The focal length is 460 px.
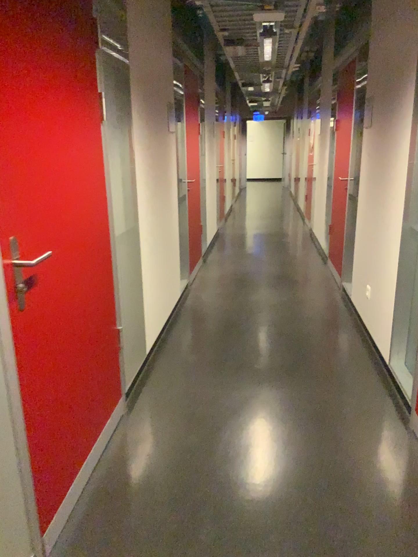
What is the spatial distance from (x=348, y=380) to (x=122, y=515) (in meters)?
1.57

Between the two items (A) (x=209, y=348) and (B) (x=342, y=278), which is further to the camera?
(B) (x=342, y=278)

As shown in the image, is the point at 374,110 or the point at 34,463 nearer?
the point at 34,463

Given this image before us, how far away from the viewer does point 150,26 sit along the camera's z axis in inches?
119

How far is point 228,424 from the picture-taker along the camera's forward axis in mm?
2396

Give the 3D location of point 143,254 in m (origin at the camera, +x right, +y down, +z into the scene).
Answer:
(-0.41, -0.11, 2.94)

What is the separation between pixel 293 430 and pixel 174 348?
4.07ft

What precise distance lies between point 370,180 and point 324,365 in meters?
1.30

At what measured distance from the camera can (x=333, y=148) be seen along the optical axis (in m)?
4.89

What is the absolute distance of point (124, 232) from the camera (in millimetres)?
2486

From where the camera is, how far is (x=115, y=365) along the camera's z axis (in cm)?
240

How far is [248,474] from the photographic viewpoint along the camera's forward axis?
2.02 m

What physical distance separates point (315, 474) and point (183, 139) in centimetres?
327

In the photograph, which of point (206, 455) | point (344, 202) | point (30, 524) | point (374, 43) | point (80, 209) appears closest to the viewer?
point (30, 524)

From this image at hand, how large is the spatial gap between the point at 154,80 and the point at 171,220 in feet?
4.21

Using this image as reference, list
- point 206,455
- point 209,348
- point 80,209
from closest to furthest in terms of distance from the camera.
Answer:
point 80,209 < point 206,455 < point 209,348

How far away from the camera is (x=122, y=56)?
2.37m

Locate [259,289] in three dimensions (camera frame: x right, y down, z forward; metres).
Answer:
(0.50, 0.17, 4.52)

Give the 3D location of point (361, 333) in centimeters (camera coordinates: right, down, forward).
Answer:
(114, 45, 344)

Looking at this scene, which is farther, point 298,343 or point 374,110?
point 298,343

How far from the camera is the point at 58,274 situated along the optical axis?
170 centimetres

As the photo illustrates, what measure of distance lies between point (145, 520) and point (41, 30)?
1.80 metres

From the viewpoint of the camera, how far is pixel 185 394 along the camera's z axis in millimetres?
2705
